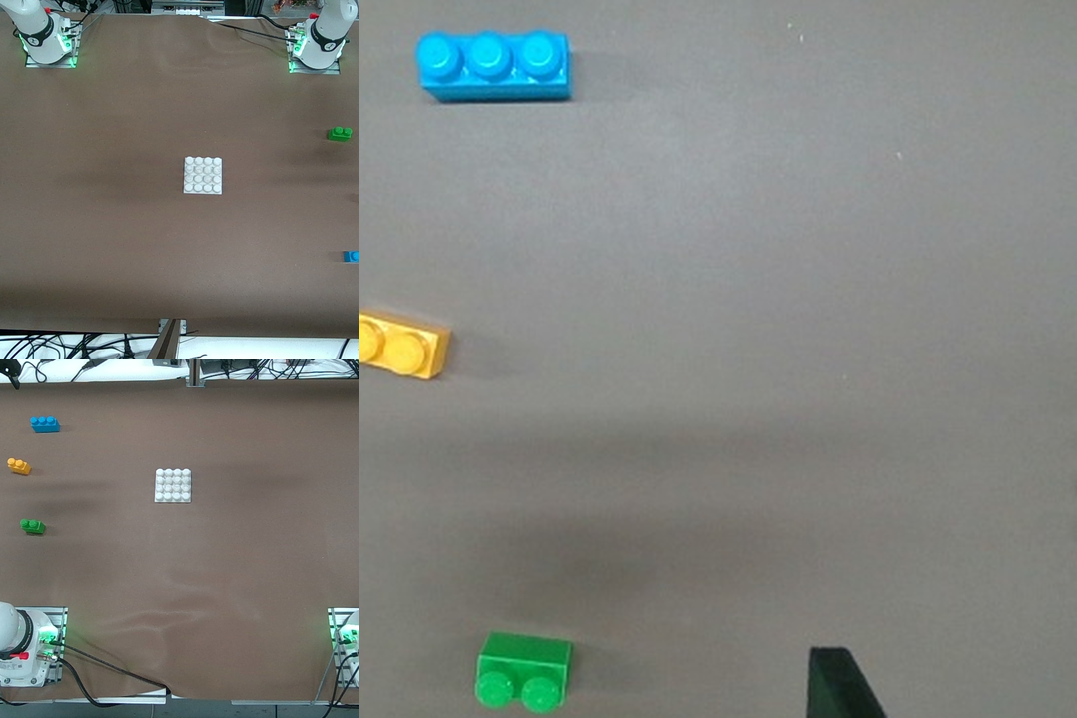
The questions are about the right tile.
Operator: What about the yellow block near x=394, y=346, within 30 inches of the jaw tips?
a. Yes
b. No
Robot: a.
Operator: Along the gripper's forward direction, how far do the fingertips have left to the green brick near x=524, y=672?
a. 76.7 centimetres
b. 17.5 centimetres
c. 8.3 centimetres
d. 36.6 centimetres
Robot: d.
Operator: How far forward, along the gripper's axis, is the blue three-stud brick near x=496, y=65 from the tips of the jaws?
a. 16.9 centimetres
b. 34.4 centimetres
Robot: b.
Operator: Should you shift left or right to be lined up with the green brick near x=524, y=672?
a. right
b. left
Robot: b.
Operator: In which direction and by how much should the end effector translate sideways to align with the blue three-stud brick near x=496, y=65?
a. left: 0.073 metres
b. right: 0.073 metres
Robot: a.
